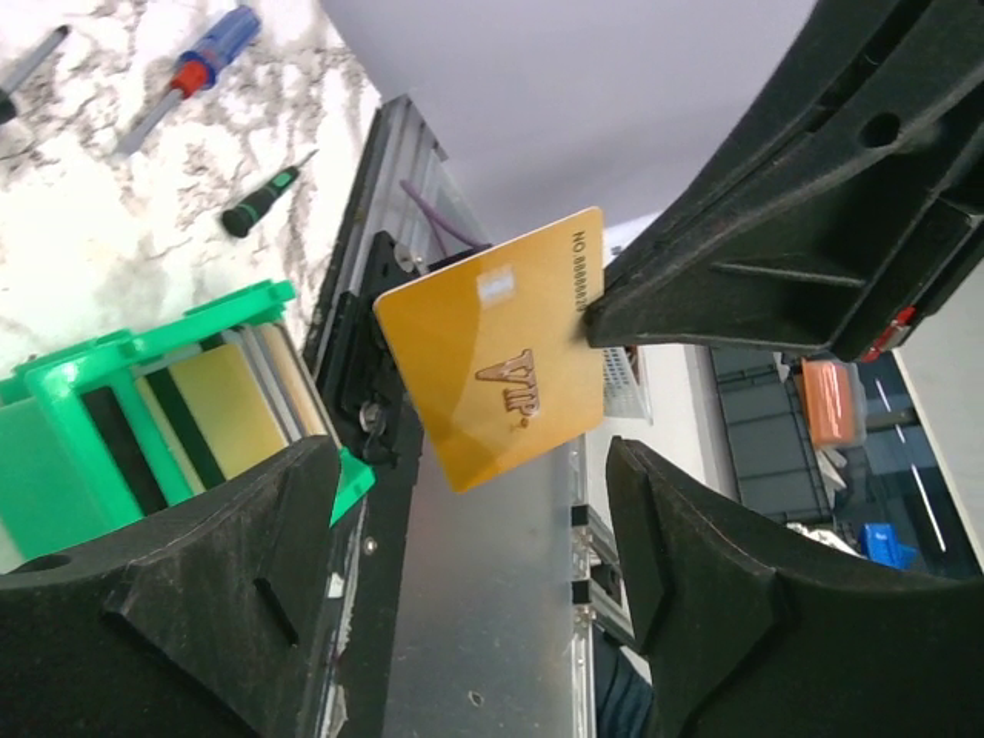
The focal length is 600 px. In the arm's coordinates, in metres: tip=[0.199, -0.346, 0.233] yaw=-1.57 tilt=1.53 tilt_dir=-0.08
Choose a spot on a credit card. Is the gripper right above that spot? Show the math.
Credit card: pixel (503, 377)
Spot straight below the gripper: left of the image
Offset right in the image ≈ -0.003 m
Offset up in the image ≈ 0.017 m
Image right, in the arm's axes = (cos(yaw), sin(yaw)) = (cos(-1.57), sin(-1.57)) = (0.001, -1.000)
Image up, in the arm's axes = (-sin(yaw), cos(yaw)) = (1.000, 0.001)
Move = offset right * image right + offset up * image up = -0.003 * (0.001, -1.000) + 0.017 * (1.000, 0.001) = (0.017, 0.003) m
Target = tip + move = (0.199, -0.346) + (0.017, 0.003) = (0.216, -0.343) m
Distance to move = sqrt(0.017^2 + 0.003^2) = 0.017 m
Lined up (within 0.02 m)? 0.017 < 0.02, so yes
